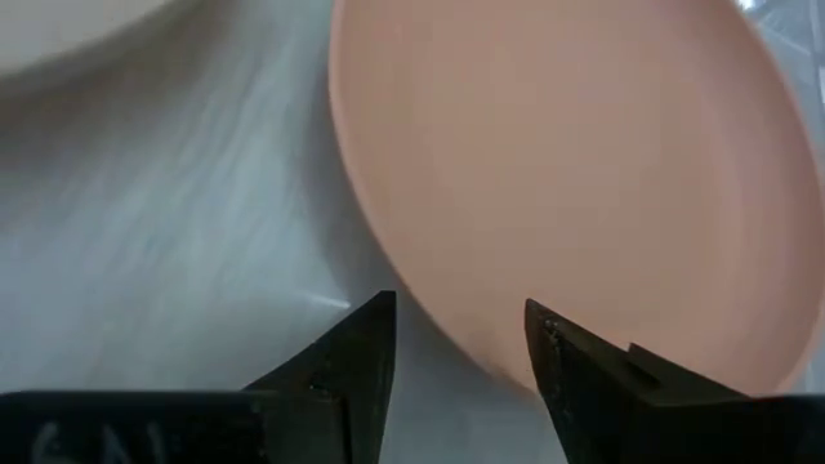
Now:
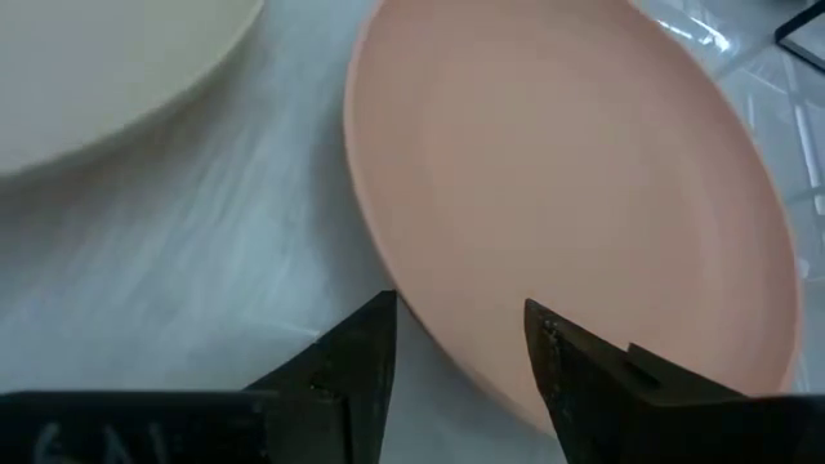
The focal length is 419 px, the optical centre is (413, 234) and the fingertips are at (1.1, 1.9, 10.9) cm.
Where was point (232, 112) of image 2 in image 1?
[229, 40]
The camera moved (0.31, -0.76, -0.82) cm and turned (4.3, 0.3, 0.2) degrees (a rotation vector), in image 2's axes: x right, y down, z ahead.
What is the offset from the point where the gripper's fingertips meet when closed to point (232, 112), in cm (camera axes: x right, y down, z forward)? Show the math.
In image 1: (229, 40)
Lens distortion: small
Without the rotation = (229, 40) rotated by (-4.3, -0.3, -0.2) degrees = (232, 77)
Parallax in y = 77 − 112 = -35 px
Pixels from centre = 77 − 234 = -157 px
Depth = (focal length × move down − pixels from centre × move ahead) / parallax = (419 × (-0.76) − (-157) × (-0.82)) / (-35) = (-318.44 − 128.74) / (-35) = -447.18 / (-35) = 12.8 cm
Right of the camera = (x − centre x) × depth / focal length = (232 − 413) × 12.8 / 419 = -5.5 cm
Down from the camera = (y − centre y) × depth / focal length = (112 − 234) × 12.8 / 419 = -3.7 cm
Offset = (right, down, depth) − fingertips = (-5.5, -3.7, 12.8) − (1.1, 1.9, 10.9) = (-6.6, -5.6, 1.9) cm
Between the fingers? no
